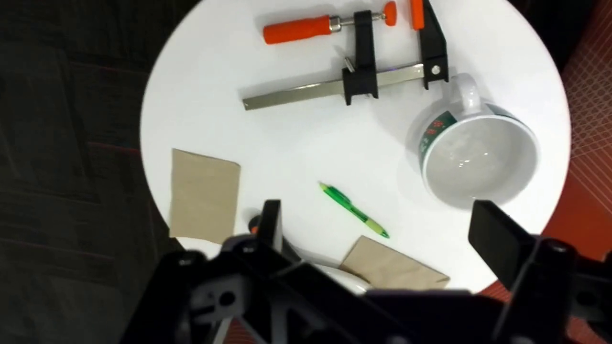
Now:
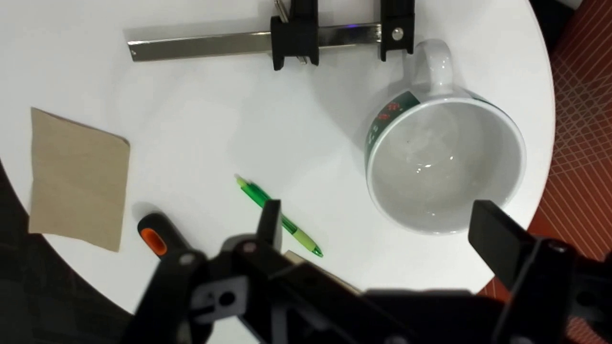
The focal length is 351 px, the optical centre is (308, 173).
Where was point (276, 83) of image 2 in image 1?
[347, 114]
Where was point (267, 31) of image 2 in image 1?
[340, 79]
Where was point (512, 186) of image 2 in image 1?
[531, 174]
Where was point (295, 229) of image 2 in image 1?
[366, 218]
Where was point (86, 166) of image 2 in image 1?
[209, 186]
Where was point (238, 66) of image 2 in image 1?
[318, 104]
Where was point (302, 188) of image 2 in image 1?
[370, 187]
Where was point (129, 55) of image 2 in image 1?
[243, 106]
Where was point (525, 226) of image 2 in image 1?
[554, 201]
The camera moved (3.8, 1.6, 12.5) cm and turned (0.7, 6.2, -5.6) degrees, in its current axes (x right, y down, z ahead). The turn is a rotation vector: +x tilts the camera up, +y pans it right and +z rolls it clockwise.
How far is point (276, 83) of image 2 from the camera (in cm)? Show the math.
Same point in image 1: (347, 114)
Lens distortion: small
Without the rotation = (347, 114) rotated by (-0.7, -6.2, 5.6) degrees = (314, 121)
Parallax in x = 314 - 276 = 38 px
Pixels from centre = 314 - 308 = 6 px
Depth = (focal length * move right - pixels from centre * move ahead) / parallax = (351 * 3.8 - 6 * 12.5) / 38 = (1333.8 - 75) / 38 = 1258.8 / 38 = 33.1 cm
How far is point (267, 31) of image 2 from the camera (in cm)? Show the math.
Same point in image 1: (340, 79)
Lens distortion: small
Without the rotation = (340, 79) rotated by (-0.7, -6.2, 5.6) degrees = (311, 86)
Parallax in y = 86 - 31 = 55 px
Pixels from centre = 86 - 173 = -87 px
Depth = (focal length * move down - pixels from centre * move ahead) / parallax = (351 * 1.6 - (-87) * 12.5) / 55 = (561.6 - (-1087.5)) / 55 = 1649.1 / 55 = 30.0 cm
